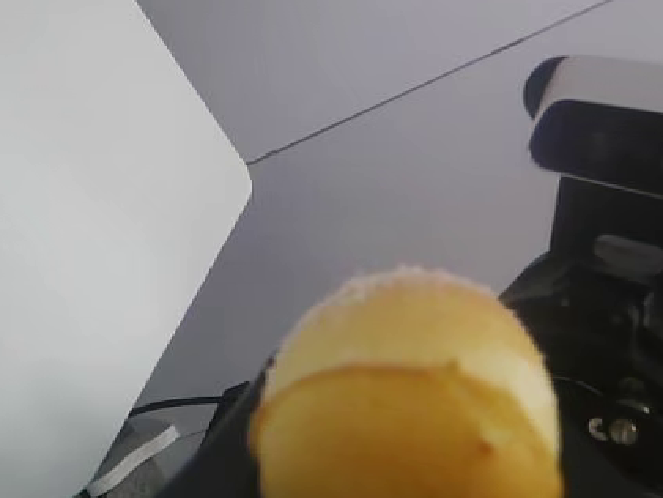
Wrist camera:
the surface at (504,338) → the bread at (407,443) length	15mm
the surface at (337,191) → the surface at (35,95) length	581mm
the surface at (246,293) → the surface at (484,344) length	1162mm
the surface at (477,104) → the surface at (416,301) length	923mm
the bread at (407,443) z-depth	73mm
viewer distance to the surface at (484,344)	77mm
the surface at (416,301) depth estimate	81mm
